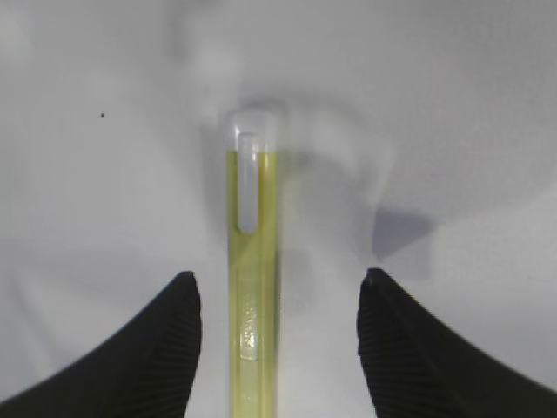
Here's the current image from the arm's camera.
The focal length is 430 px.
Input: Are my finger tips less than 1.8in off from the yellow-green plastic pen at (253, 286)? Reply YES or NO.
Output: YES
